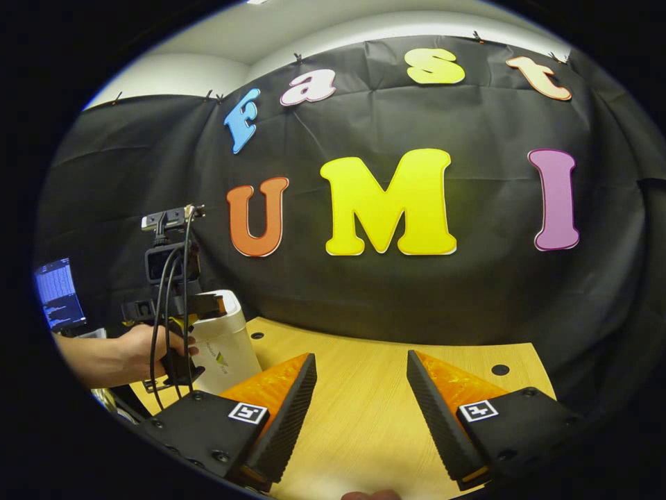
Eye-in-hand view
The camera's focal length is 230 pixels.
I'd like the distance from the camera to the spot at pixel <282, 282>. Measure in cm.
76.5
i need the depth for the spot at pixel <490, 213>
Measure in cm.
44.0
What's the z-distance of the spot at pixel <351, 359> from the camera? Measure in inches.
23.8
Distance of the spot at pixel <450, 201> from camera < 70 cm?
yep
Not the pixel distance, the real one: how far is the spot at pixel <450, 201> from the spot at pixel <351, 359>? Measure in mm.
587
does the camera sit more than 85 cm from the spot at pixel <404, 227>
nope
